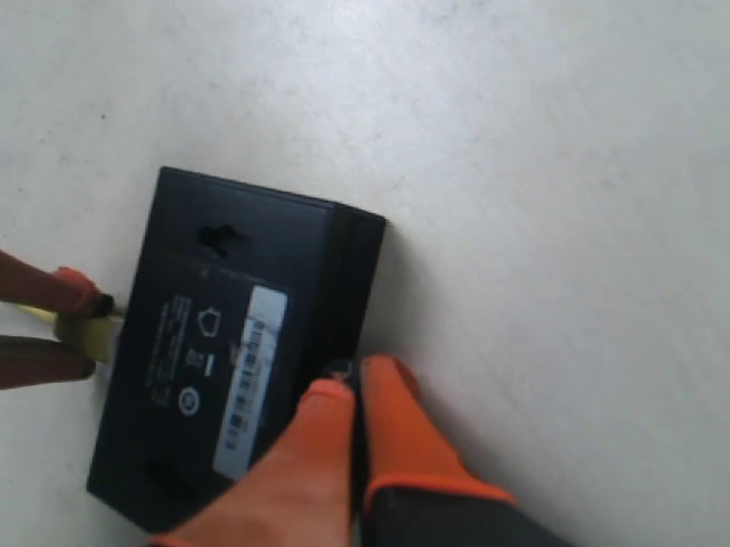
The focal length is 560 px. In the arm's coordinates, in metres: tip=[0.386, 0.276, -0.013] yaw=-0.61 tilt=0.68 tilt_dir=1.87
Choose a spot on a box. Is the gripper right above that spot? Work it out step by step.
Box: pixel (217, 341)
Where the gripper would land: (376, 393)
Error right in the image: about -0.023 m
Error up in the image: about 0.012 m
Image right, in the arm's axes = (cos(yaw), sin(yaw)) = (cos(-0.61), sin(-0.61)) = (0.820, -0.573)
Image up, in the arm's axes = (-sin(yaw), cos(yaw)) = (0.573, 0.820)
Move = error right * image right + error up * image up = -0.023 * (0.820, -0.573) + 0.012 * (0.573, 0.820) = (-0.012, 0.023) m
New position = tip + move = (0.386, 0.276) + (-0.012, 0.023) = (0.374, 0.299) m
Length of the move = sqrt((-0.012)^2 + 0.023^2) = 0.026 m
Lined up (within 0.02 m)? 0.026 >= 0.02, so no
